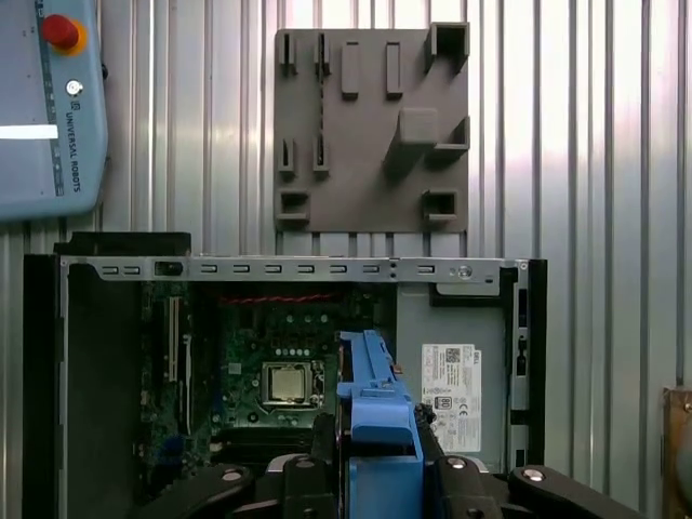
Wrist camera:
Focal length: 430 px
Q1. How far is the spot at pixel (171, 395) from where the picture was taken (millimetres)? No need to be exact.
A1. The depth is 445mm.

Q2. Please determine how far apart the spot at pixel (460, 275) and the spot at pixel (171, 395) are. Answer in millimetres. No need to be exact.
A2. That's roughly 329mm.

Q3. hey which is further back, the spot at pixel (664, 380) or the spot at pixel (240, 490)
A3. The more distant is the spot at pixel (664, 380).

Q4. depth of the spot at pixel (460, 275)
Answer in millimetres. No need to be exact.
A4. Its depth is about 292mm.

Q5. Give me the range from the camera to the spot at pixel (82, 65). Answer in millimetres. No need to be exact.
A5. That's 419mm.

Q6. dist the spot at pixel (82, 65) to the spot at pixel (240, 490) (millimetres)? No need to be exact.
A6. Roughly 469mm.

